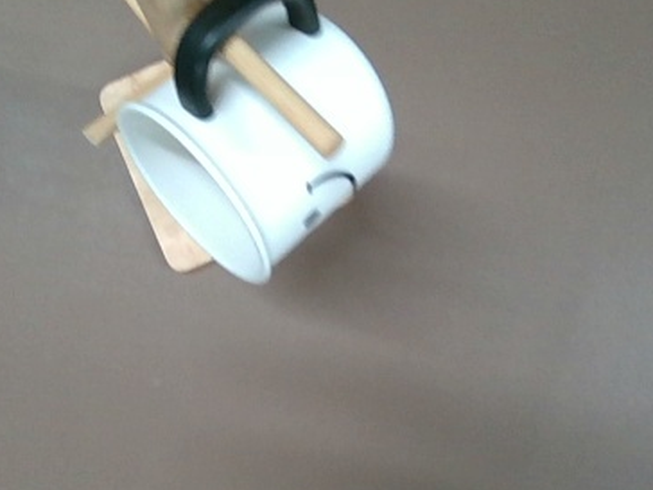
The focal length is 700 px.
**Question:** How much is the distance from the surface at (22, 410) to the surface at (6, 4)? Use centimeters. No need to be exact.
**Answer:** 33 cm

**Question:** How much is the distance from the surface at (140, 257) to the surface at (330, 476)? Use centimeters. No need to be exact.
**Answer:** 23 cm

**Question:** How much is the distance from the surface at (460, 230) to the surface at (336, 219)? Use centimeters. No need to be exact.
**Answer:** 10 cm

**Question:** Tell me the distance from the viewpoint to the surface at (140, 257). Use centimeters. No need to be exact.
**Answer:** 55 cm

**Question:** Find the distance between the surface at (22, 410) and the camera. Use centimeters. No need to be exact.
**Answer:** 54 cm

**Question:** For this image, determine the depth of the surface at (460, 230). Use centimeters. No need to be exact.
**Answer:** 57 cm

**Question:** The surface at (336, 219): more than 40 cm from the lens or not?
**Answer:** yes

